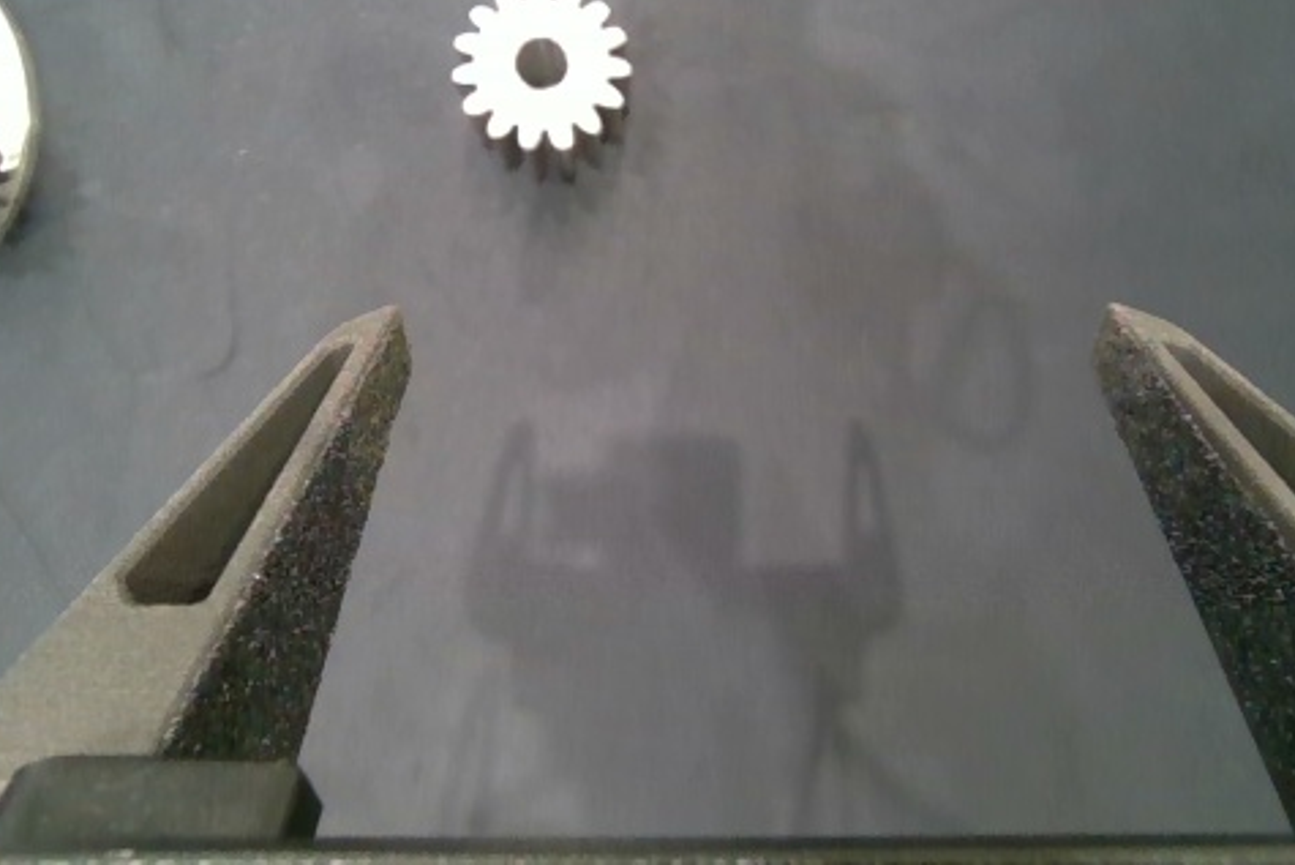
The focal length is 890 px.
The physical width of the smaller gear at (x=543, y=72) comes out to 0.048 m.
